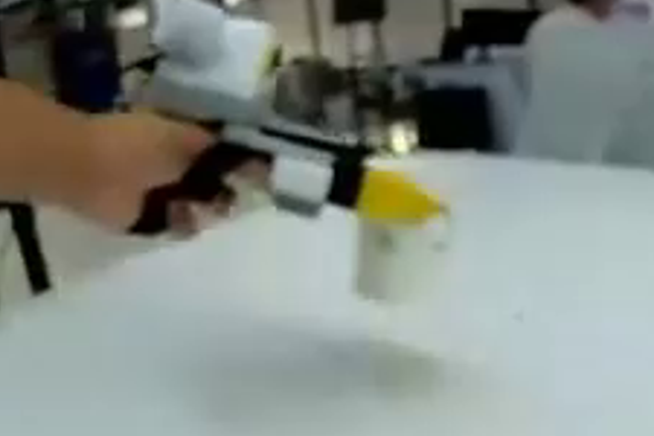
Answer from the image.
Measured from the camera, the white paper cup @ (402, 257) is 36.9 centimeters away.
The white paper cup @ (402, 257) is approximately 5.2 centimeters in width.
